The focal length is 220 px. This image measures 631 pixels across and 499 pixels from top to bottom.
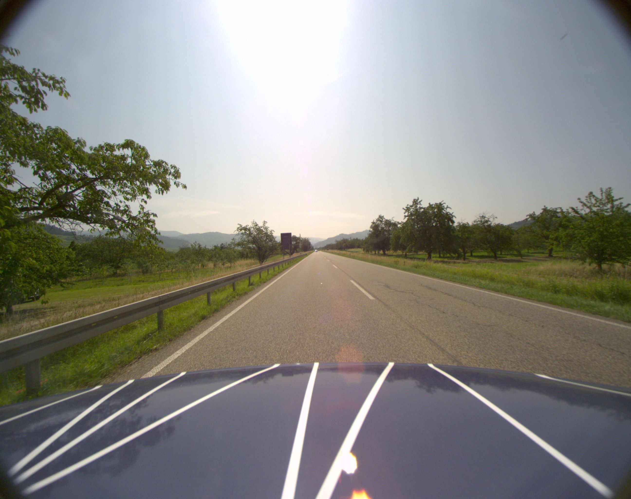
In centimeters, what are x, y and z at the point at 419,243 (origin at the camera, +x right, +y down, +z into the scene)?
(1802, -155, 3873)

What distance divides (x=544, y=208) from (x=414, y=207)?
32.5 meters

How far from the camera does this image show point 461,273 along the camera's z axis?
12561 mm

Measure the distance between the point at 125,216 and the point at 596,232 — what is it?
2945 cm

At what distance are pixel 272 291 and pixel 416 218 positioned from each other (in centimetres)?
3660

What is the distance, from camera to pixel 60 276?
49.3ft

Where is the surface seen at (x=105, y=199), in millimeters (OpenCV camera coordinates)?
(-6265, -1550, 6564)

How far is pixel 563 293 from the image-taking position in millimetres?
7330

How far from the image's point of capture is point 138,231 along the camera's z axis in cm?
781

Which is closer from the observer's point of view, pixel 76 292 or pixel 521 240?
pixel 76 292

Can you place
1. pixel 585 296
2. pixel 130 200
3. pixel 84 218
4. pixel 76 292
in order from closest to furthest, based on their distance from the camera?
pixel 84 218 → pixel 585 296 → pixel 130 200 → pixel 76 292

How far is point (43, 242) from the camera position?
303 inches

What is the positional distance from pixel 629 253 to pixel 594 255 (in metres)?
2.07

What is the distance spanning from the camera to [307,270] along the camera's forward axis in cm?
1780

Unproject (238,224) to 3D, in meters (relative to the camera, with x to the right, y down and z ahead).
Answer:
(-10.22, -3.59, 29.06)

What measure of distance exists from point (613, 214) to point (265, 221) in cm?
3346

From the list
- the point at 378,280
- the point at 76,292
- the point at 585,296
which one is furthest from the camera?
the point at 76,292

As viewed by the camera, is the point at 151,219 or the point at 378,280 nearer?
the point at 151,219

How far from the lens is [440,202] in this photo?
4095cm

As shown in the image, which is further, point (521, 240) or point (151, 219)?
point (521, 240)

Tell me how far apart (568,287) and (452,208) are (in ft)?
127

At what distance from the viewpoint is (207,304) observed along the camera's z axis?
7.80m

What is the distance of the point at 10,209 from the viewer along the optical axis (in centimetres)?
422
